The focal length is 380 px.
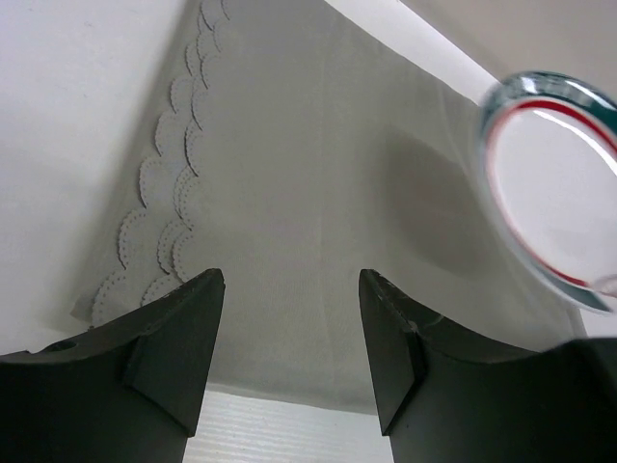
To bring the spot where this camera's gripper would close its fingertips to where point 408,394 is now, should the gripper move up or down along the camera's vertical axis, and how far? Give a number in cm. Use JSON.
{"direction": "down", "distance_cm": 1.8}

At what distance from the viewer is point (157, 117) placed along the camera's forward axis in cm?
22.3

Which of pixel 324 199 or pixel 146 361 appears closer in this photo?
pixel 146 361

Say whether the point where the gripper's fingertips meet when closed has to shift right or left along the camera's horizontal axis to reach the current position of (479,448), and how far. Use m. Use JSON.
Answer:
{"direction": "right", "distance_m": 0.032}

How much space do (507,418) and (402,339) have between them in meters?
0.04

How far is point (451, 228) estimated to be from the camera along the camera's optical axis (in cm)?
36.3

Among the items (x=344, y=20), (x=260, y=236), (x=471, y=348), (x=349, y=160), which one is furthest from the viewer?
(x=344, y=20)

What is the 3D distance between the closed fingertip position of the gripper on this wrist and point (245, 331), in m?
0.09

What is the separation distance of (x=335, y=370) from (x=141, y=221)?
0.15 meters

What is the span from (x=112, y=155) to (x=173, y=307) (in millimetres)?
155

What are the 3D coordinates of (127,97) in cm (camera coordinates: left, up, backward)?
(11.5, 8.7, -23.5)

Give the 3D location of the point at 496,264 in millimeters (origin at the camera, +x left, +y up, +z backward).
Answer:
(-190, -28, -383)

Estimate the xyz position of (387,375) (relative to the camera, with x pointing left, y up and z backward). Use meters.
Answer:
(-0.021, -0.038, -0.104)

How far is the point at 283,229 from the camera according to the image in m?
0.26

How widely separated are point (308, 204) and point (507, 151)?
0.15m

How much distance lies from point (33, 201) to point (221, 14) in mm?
202

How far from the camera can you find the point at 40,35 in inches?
8.63

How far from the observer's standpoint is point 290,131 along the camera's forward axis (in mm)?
288

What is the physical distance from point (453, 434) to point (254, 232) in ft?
0.63

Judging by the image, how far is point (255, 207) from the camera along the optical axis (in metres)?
0.25

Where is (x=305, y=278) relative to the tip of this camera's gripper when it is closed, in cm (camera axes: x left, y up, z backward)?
(-0.2, -1.1, -10.3)

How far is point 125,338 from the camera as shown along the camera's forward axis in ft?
0.26

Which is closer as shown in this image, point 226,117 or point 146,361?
point 146,361

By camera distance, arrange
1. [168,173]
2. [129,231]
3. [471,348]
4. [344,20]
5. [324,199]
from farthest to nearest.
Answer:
[344,20], [324,199], [168,173], [129,231], [471,348]

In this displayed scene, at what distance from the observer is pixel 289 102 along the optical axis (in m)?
0.30

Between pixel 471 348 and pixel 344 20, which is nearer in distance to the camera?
pixel 471 348

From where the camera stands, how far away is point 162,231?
20.3cm
